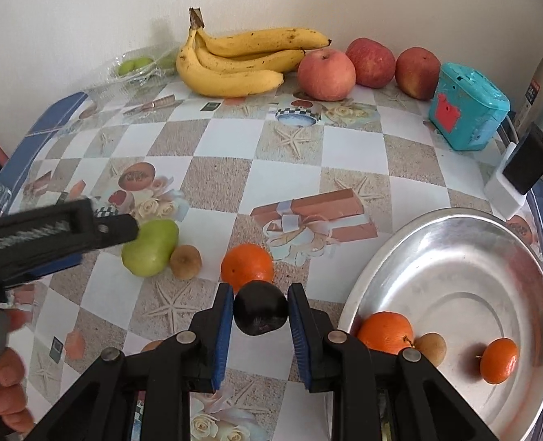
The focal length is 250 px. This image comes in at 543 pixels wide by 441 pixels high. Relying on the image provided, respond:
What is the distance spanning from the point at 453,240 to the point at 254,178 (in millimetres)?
187

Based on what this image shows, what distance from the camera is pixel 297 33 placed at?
0.27 metres

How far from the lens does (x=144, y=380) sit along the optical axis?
0.190 feet

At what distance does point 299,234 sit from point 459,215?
13.4cm

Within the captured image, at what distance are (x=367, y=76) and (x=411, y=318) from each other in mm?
294

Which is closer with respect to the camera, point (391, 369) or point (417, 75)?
point (391, 369)

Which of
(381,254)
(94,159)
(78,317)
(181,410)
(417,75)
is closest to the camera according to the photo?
(181,410)

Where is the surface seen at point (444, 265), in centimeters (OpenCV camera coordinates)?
(14.4, 3.6, 17.0)

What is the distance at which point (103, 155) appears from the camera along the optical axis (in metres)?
0.28

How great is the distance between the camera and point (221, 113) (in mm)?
285

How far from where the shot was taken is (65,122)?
0.37 metres

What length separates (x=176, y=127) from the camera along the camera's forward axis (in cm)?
28.3

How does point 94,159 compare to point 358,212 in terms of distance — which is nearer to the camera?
point 358,212

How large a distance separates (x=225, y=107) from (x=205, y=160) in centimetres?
9.2

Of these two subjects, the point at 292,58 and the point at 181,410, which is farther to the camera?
the point at 292,58

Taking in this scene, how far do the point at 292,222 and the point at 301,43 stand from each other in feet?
0.84

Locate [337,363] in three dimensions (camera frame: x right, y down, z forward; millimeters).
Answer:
(22, 46, 69)

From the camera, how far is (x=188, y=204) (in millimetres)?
225

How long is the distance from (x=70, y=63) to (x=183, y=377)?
0.74 m

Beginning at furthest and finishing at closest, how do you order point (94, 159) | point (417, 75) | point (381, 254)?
point (94, 159) → point (417, 75) → point (381, 254)

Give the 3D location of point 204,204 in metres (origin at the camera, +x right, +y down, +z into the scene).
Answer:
(-0.061, -0.015, 0.223)

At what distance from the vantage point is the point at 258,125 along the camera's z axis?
0.874 ft

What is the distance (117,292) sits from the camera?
0.609 feet
